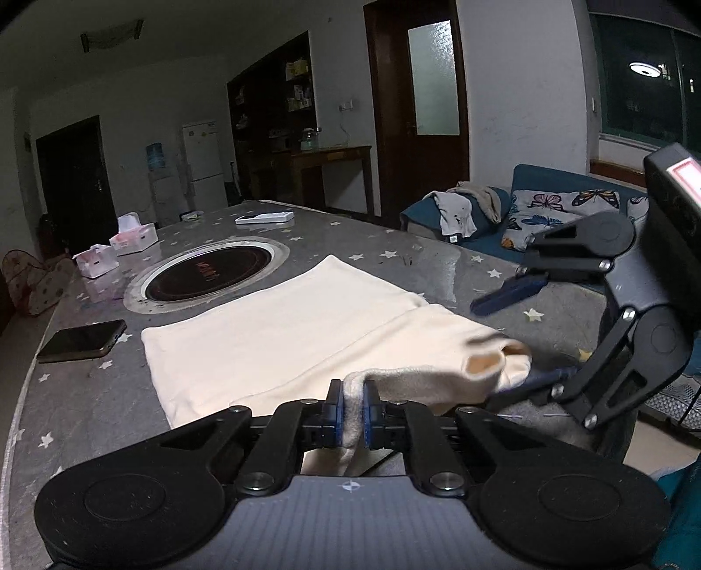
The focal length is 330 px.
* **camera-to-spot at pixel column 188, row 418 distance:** 0.21 m
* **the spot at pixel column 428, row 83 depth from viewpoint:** 2.09 m
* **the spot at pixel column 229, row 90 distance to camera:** 3.91 m
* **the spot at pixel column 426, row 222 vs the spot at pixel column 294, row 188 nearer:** The spot at pixel column 426, row 222
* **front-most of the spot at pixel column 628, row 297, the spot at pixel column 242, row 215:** The spot at pixel column 628, row 297
